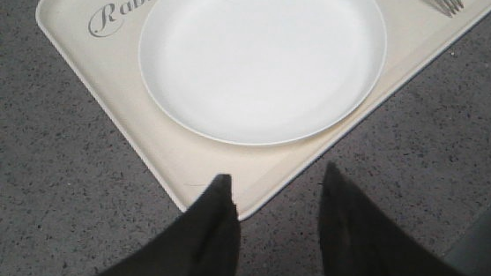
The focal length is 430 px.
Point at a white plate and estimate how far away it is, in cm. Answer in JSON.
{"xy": [263, 46], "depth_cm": 34.1}
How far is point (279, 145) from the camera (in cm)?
29.7
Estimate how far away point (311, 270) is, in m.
0.255
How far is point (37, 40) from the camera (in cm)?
36.0
